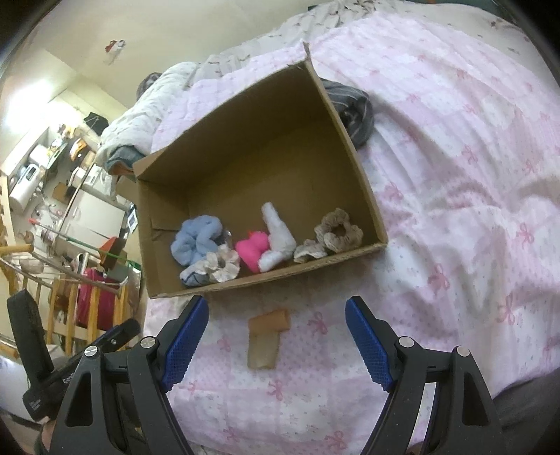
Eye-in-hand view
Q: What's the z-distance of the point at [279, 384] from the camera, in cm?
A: roughly 19.4 centimeters
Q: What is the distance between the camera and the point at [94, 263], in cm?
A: roughly 172.4 centimeters
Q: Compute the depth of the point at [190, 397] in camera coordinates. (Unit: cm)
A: roughly 22.8 centimeters
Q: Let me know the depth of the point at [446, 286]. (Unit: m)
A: roughly 0.140 meters
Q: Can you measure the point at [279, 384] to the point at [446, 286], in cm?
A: roughly 19.1 centimeters
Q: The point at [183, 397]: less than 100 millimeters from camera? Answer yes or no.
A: no
